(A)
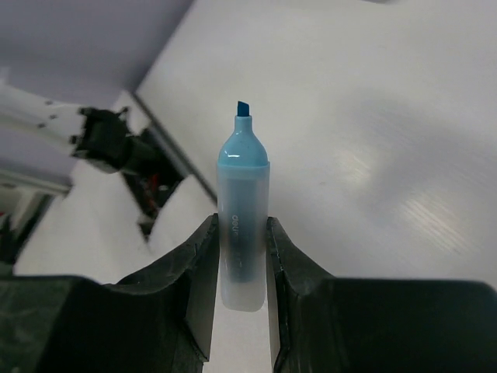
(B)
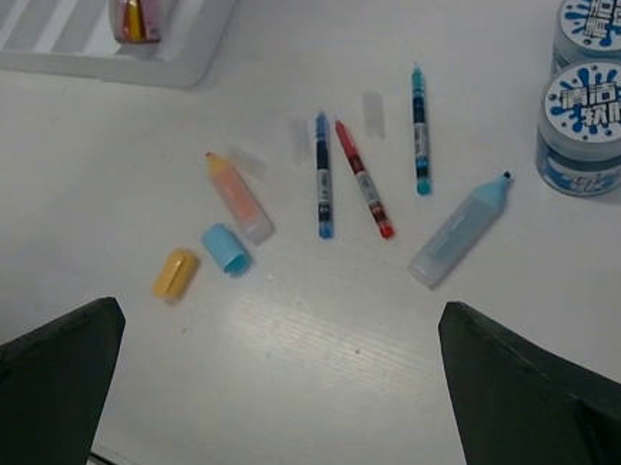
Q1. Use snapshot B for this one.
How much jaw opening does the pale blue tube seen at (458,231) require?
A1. 2.7cm

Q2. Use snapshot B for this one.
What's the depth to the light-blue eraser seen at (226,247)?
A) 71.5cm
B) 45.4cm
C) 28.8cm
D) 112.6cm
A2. B)

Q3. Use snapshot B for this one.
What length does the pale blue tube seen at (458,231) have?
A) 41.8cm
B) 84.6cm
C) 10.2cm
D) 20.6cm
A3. C)

